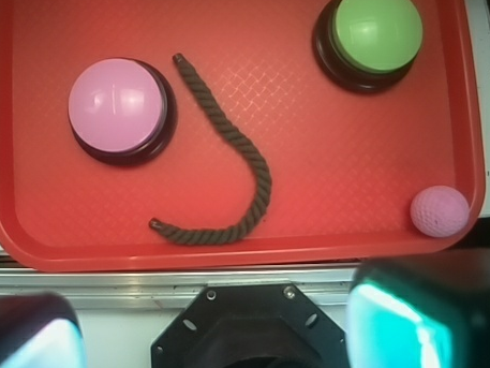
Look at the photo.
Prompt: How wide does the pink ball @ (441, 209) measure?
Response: 1.7 in

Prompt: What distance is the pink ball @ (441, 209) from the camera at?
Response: 10.4 in

